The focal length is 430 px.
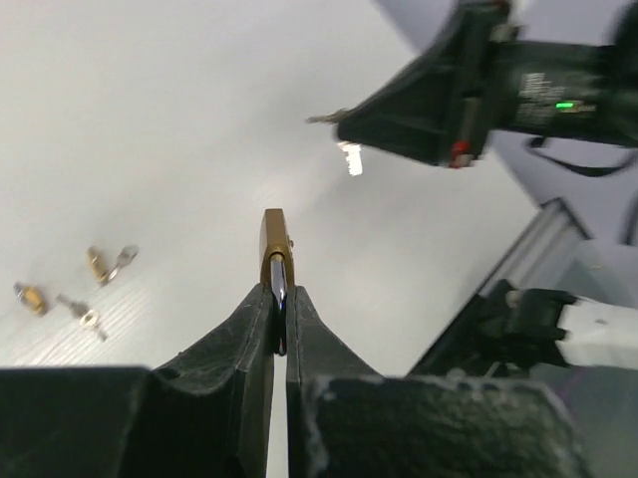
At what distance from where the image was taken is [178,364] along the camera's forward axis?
79 millimetres

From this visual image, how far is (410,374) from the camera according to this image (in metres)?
0.578

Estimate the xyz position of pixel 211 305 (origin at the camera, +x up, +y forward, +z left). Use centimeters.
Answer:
(-7.8, 50.2, 12.7)

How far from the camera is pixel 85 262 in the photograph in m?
0.459

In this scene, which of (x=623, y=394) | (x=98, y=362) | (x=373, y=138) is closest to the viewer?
(x=373, y=138)

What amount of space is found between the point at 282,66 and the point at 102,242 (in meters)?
0.351

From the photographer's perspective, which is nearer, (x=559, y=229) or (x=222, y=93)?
(x=222, y=93)

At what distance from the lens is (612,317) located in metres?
0.465

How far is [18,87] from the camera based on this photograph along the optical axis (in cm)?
47.6

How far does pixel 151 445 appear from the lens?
35 millimetres

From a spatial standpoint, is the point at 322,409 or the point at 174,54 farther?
the point at 174,54

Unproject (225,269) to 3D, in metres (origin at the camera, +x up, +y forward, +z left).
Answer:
(-0.037, 0.518, 0.114)

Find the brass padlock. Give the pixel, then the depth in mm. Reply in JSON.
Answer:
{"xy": [275, 239], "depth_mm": 155}

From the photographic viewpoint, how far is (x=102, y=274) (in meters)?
0.461

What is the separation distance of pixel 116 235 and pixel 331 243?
10.54 inches

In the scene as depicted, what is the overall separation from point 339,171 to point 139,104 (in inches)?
10.90

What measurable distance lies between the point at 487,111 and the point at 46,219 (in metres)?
0.444

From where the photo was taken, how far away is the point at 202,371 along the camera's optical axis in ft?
0.243
